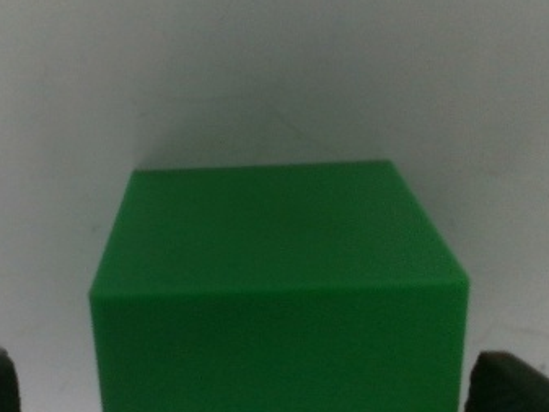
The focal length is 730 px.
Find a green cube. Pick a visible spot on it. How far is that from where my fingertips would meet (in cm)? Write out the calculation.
Where the fingertips would meet: at (236, 410), depth ≈ 11.9 cm
Green cube: at (279, 290), depth ≈ 9.1 cm
Ahead = object depth - fingertip depth = 9.1 - 11.9 = -2.8 cm
Right of the fingertips ≈ 0.4 cm
Down from the fingertips ≈ -2.2 cm
Straight-line distance = √(ahead² + right² + down²) = √((-2.8)² + 0.4² + (-2.2)²) = 3.6 cm
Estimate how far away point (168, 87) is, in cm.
13.0
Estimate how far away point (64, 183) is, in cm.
13.7
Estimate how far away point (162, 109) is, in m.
0.131
